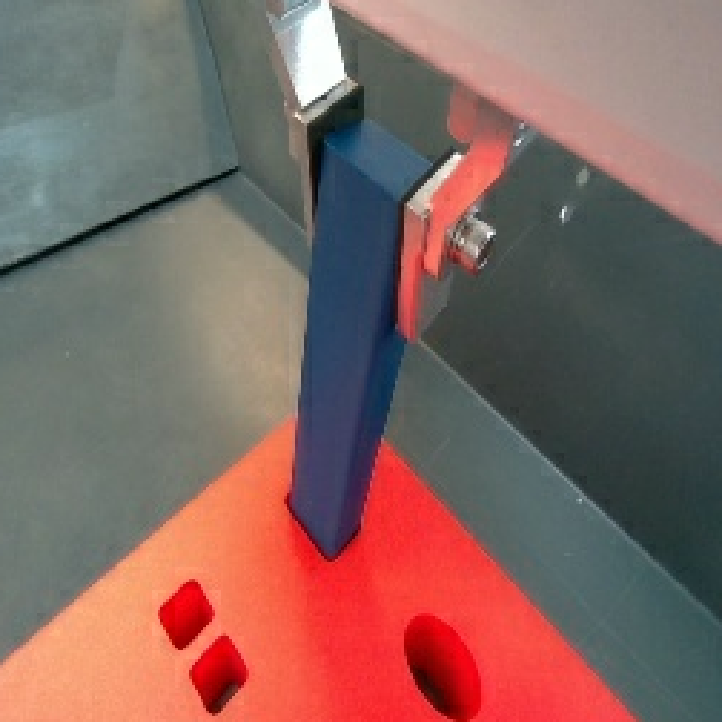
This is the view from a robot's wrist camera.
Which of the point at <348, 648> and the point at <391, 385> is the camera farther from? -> point at <348, 648>
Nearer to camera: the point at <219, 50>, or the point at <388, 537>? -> point at <388, 537>
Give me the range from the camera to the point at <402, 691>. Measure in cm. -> 18.3
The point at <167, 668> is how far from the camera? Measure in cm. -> 17.5
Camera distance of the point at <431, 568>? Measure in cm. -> 21.3
